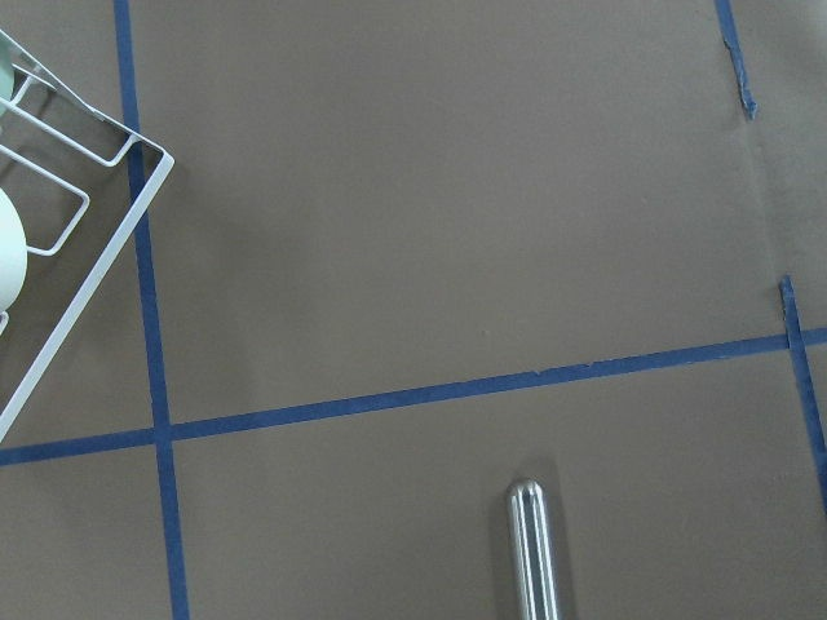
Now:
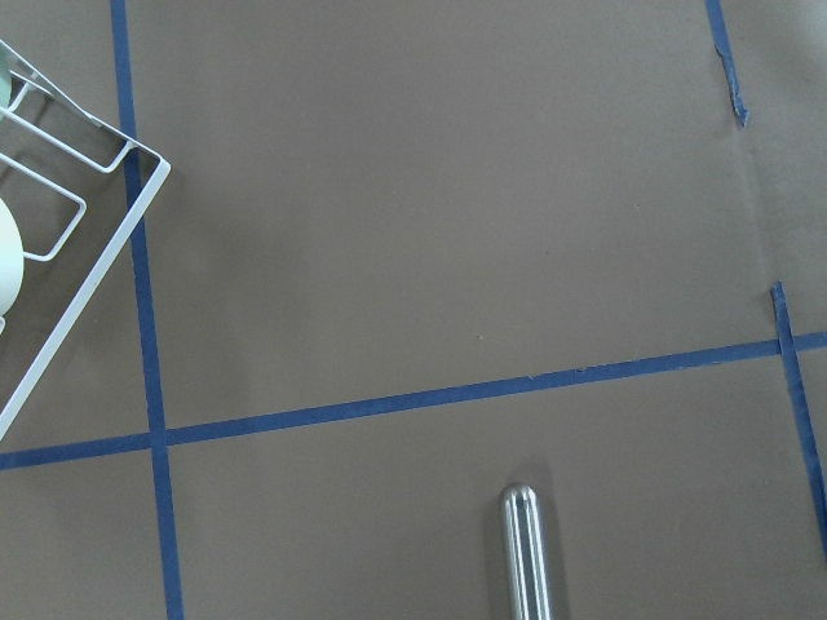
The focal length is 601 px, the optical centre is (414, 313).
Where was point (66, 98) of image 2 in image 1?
[69, 91]
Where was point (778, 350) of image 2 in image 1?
[786, 345]
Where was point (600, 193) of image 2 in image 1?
[607, 186]
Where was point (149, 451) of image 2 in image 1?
[153, 446]
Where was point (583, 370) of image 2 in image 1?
[590, 364]
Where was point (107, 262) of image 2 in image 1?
[111, 257]
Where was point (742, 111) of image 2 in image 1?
[750, 104]
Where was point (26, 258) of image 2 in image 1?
[30, 253]
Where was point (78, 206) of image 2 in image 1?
[81, 200]
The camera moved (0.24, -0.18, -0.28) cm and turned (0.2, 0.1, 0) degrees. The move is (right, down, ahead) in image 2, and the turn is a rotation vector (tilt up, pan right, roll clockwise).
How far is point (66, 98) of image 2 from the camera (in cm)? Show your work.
In image 1: (69, 91)
Lens distortion: small
With the camera's turn undone = (69, 91) rotated by (-0.2, -0.1, 0) degrees = (68, 93)
Shift in y = 93 - 98 = -5 px, too small to triangulate
Estimated depth ≈ 37.6 cm
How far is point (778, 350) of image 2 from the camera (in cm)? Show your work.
In image 1: (786, 345)
Lens distortion: small
With the camera's turn undone = (786, 345) rotated by (-0.2, -0.1, 0) degrees = (785, 347)
Shift in x = 785 - 778 = 7 px, too small to triangulate
Estimated depth ≈ 38.4 cm
